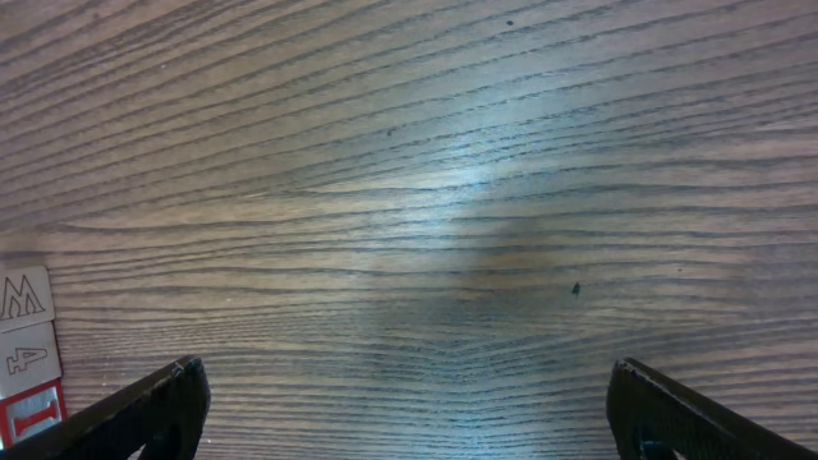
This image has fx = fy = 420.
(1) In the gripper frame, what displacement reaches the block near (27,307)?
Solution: left: 19.4 cm / down: 5.3 cm / forward: 10.1 cm
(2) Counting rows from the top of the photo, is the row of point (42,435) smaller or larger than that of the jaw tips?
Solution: larger
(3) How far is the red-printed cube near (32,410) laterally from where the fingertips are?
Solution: left: 18.8 cm
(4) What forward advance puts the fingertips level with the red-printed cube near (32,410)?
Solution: 7.7 cm
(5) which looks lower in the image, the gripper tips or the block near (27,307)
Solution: the gripper tips
